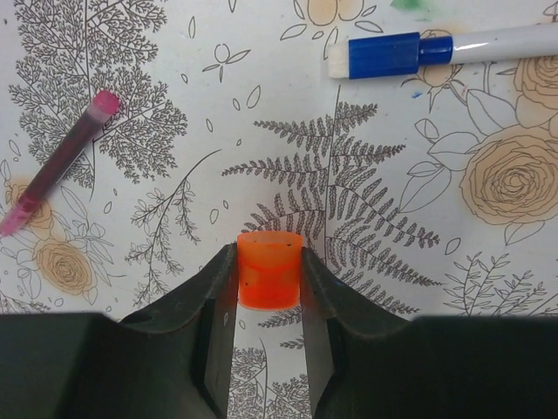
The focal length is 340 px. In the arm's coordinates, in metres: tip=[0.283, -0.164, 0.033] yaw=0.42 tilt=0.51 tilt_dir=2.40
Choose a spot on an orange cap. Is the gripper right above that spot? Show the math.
Orange cap: at (270, 269)
Spot straight below the gripper: (269, 254)
Error right in the image ~ 0.004 m
Error up in the image ~ 0.001 m
Image right, in the arm's axes = (cos(yaw), sin(yaw)) = (cos(0.42), sin(0.42)) = (0.913, 0.408)
Image up, in the arm's axes = (-sin(yaw), cos(yaw)) = (-0.408, 0.913)
Move = error right * image right + error up * image up = 0.004 * (0.913, 0.408) + 0.001 * (-0.408, 0.913) = (0.003, 0.003) m
Goal = tip + move = (0.283, -0.164) + (0.003, 0.003) = (0.286, -0.161) m
Distance to move = sqrt(0.003**2 + 0.003**2) = 0.004 m
Lined up (within 0.02 m)? 0.004 < 0.02, so yes
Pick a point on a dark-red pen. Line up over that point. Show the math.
Dark-red pen: at (60, 161)
Spot straight below the gripper: (269, 254)
Error right in the image ~ -0.108 m
Error up in the image ~ 0.033 m
Image right, in the arm's axes = (cos(yaw), sin(yaw)) = (cos(0.42), sin(0.42)) = (0.913, 0.408)
Image up, in the arm's axes = (-sin(yaw), cos(yaw)) = (-0.408, 0.913)
Move = error right * image right + error up * image up = -0.108 * (0.913, 0.408) + 0.033 * (-0.408, 0.913) = (-0.112, -0.014) m
Goal = tip + move = (0.283, -0.164) + (-0.112, -0.014) = (0.171, -0.178) m
Distance to move = sqrt((-0.112)**2 + (-0.014)**2) = 0.113 m
Lined up before the move (within 0.02 m)? 0.113 >= 0.02, so no
